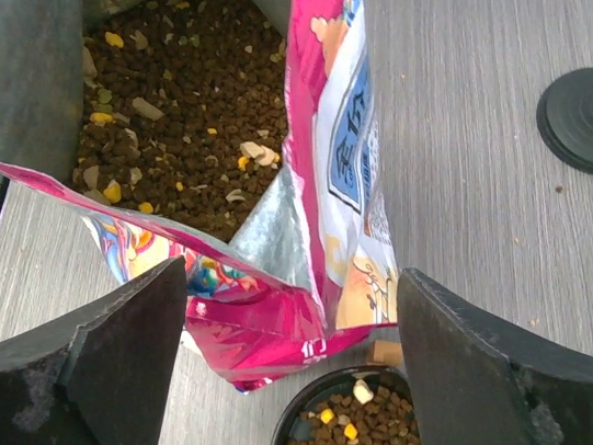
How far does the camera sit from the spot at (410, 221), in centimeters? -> ~42.5 centimeters
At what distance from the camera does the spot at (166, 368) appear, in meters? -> ~0.141 meters
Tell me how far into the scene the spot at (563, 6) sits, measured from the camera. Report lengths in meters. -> ~0.497 meters
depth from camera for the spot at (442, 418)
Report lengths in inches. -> ~4.1 inches
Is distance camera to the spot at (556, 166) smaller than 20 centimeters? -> no
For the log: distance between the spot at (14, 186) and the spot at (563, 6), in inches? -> ~23.0 inches
